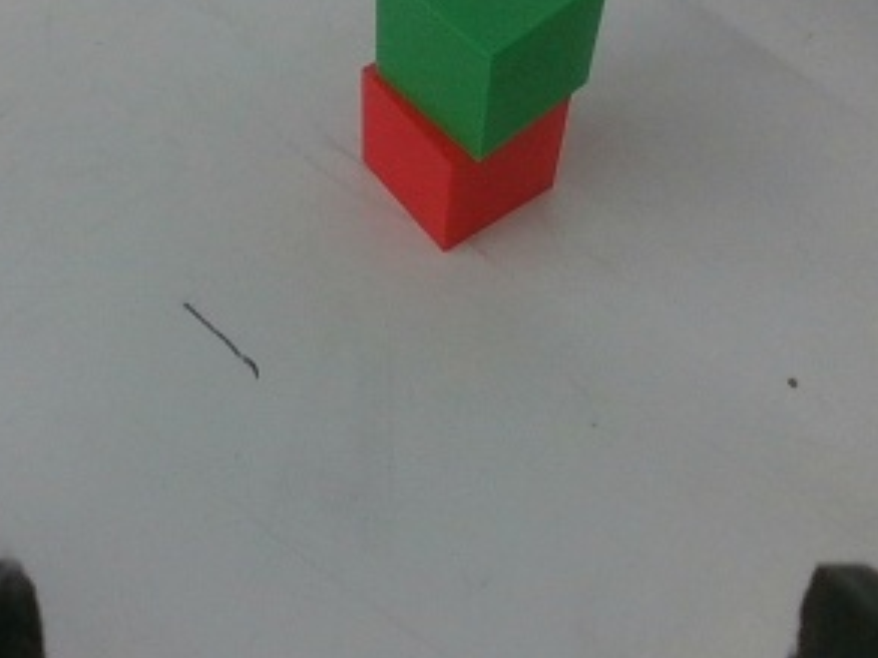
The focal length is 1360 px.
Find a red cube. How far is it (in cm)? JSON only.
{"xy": [455, 190], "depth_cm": 44.8}
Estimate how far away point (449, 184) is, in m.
0.444
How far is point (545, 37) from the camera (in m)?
0.402
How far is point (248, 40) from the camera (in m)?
0.525
